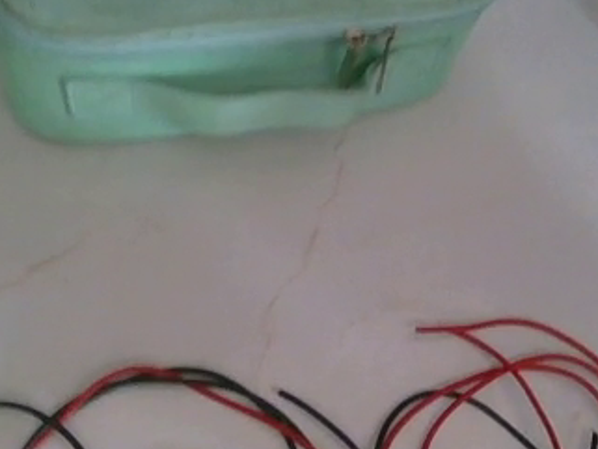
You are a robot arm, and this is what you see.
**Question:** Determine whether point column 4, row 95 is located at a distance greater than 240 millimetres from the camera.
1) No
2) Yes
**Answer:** 2

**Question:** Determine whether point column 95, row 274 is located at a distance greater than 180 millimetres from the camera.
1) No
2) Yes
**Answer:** 2

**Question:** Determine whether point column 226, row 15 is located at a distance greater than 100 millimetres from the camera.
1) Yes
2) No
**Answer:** 1

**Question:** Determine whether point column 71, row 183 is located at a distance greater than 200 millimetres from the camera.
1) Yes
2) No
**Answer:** 1

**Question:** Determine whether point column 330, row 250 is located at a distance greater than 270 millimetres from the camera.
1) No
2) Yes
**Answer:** 2

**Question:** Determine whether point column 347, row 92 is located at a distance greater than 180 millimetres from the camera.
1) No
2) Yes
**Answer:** 2

